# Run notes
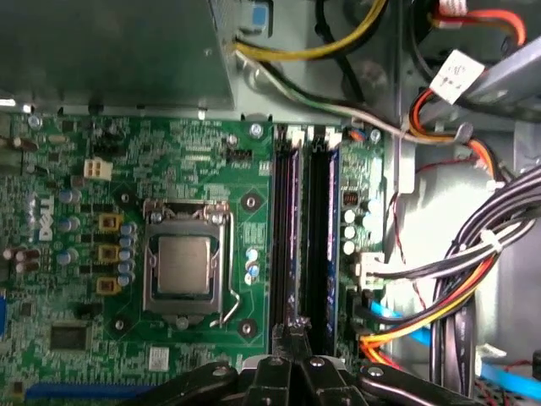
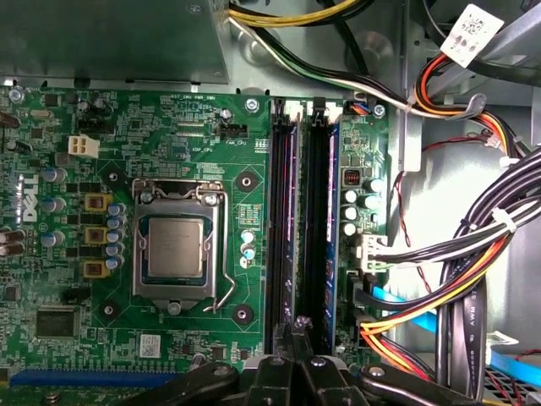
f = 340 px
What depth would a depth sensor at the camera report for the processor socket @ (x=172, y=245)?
approximately 183 millimeters
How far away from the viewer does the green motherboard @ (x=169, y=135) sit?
approximately 189 millimeters
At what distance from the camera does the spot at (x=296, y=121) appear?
approximately 181 millimeters
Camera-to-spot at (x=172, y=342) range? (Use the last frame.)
approximately 189 millimeters
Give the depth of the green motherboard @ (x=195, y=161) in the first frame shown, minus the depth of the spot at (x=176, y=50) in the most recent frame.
44 millimeters
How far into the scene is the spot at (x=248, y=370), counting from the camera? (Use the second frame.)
approximately 103 millimeters
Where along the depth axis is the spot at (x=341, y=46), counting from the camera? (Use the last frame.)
approximately 202 millimeters
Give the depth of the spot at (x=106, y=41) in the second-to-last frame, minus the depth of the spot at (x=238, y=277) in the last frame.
-59 millimeters
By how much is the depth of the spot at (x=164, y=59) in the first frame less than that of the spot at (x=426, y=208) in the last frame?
61 millimeters
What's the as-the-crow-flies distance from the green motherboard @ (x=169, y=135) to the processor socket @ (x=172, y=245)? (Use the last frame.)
approximately 62 millimeters
